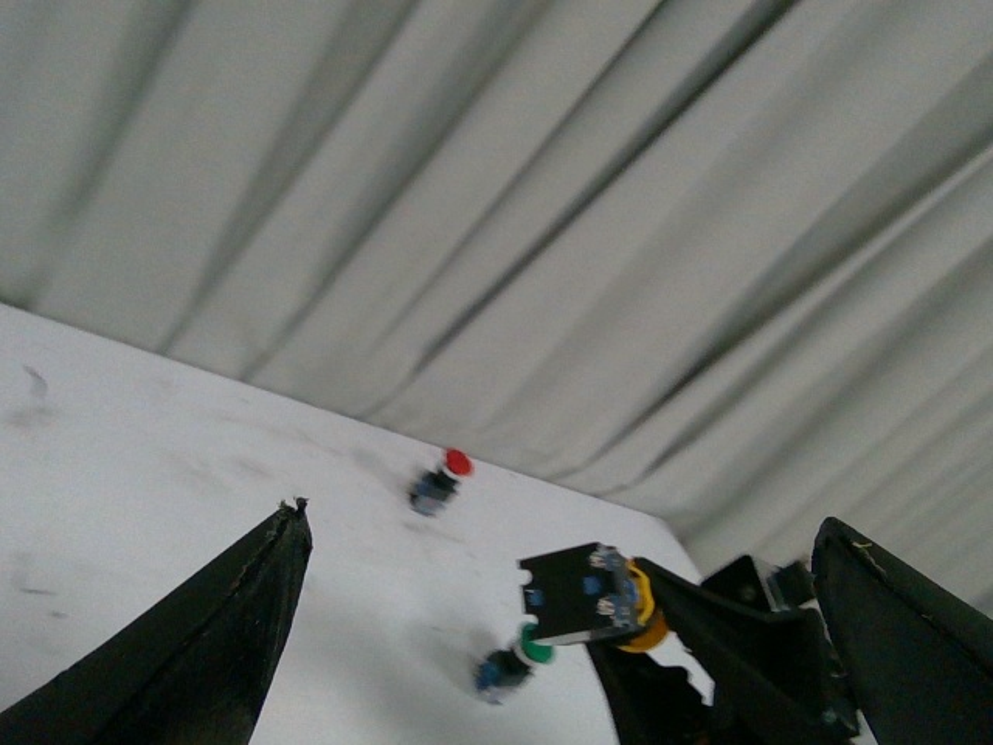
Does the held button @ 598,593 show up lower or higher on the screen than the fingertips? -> Lower.
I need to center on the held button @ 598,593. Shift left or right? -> Right.
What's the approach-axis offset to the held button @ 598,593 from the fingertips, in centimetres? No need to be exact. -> Roughly 9 cm.
